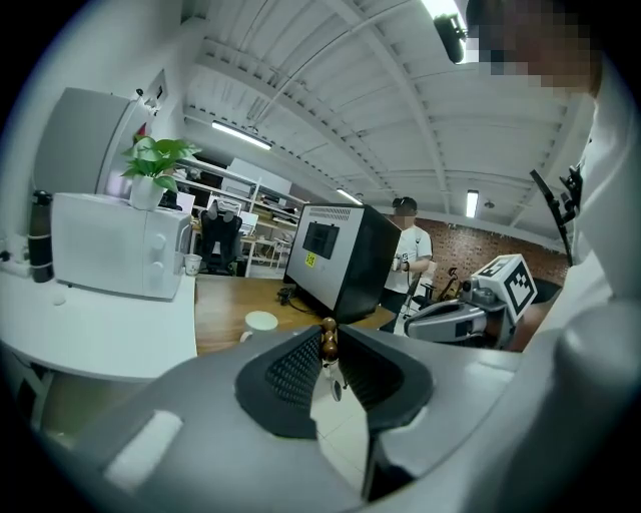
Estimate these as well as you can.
> Which of these is closer to the viewer: the spot at (336,165) or the mug located at (261,322)?
The mug located at (261,322)
> How far does the spot at (200,187) lie from the point of view of this shot?
2.35 m
> Need depth of the spot at (401,182) from the camera.
3.15 m
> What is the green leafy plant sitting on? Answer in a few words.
A white microwave-like appliance
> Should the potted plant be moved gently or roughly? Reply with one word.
Gently
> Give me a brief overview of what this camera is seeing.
A gripper with dark, textured jaws is in the foreground of a workshop or office with a white beamed ceiling and a brick wall. Tables hold a leafy plant, white appliances and a large dark box-shaped machine. A person in a white T-shirt and dark cap stands behind the machine, and another person is partly visible at the upper right.
> Can you tell me whether the spot at (318,159) or the spot at (436,165) is closer to the camera?
The spot at (436,165)
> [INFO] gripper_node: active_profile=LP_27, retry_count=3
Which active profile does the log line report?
The log line reports the active profile as LP_27.
